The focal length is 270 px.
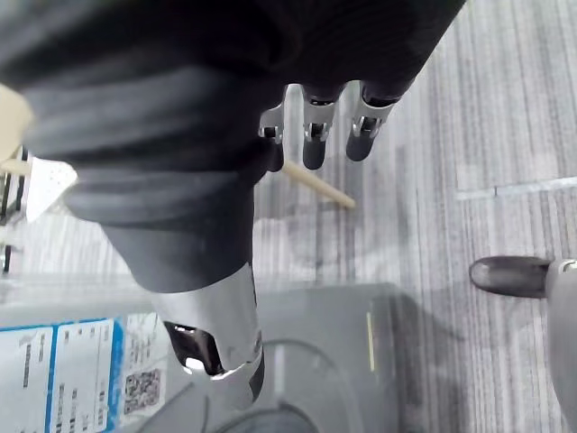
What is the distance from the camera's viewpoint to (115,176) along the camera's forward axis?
0.171 ft

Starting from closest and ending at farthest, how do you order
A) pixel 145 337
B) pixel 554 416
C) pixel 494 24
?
1. pixel 145 337
2. pixel 554 416
3. pixel 494 24

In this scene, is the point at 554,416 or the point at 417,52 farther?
the point at 554,416

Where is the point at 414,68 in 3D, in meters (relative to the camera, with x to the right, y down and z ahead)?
(0.040, -0.047, 0.081)

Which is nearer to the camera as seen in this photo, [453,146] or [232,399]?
[232,399]

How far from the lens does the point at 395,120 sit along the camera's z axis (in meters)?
0.654

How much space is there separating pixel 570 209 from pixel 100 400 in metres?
0.681

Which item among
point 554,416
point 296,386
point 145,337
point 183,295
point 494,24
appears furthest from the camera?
point 494,24

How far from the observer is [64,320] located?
166 millimetres

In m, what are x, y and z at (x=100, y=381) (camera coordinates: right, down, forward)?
(-0.107, 0.092, 0.160)

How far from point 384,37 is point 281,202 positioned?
0.754m

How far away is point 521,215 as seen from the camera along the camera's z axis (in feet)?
1.616

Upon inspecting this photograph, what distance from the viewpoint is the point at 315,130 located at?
0.158 metres

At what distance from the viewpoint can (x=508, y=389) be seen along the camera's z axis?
1.531 feet

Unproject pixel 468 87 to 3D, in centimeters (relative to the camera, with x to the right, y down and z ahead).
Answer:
(39.6, -29.4, 57.3)

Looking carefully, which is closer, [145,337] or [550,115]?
[145,337]

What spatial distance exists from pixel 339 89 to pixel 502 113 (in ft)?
2.025

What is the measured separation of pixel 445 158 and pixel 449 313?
320 mm

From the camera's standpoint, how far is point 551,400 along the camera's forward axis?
1.417 feet

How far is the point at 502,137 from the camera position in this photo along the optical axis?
1.725 feet

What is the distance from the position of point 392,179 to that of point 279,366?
0.508 metres

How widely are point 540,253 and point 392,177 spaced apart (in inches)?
11.92

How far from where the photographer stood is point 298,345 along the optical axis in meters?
0.314
